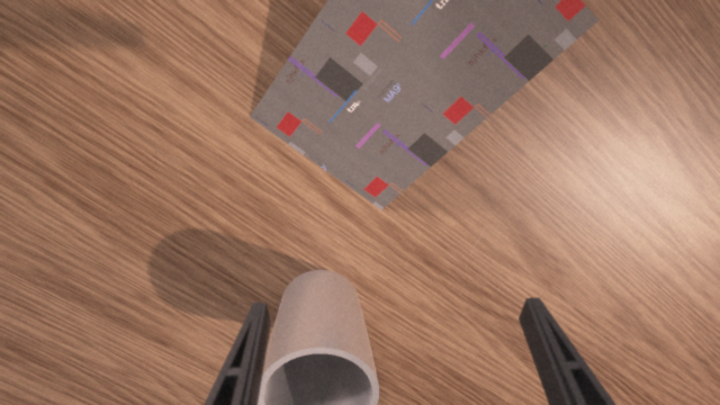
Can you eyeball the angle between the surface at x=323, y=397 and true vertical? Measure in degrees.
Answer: 3°
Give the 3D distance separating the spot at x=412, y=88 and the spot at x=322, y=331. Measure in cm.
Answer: 13.7 cm
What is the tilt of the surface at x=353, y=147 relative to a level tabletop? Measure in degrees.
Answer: 21°
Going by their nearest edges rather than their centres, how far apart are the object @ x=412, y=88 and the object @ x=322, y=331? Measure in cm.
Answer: 5.5 cm
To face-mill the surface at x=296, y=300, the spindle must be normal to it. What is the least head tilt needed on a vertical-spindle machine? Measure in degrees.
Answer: 86°
